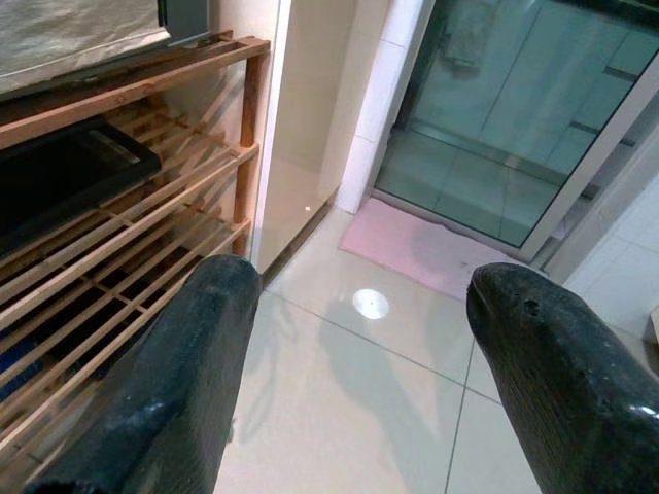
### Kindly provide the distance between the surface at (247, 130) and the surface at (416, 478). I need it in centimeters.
The vector from the surface at (247, 130) to the surface at (416, 478) has a length of 76.2 centimeters.

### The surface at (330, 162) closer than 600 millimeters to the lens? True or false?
False

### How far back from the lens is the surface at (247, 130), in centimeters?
From the viewpoint of this photo, the surface at (247, 130) is 75.5 centimeters away.

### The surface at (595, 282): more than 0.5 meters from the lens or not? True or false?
True

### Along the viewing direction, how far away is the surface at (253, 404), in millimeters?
From where the picture was taken, the surface at (253, 404) is about 872 millimeters away.

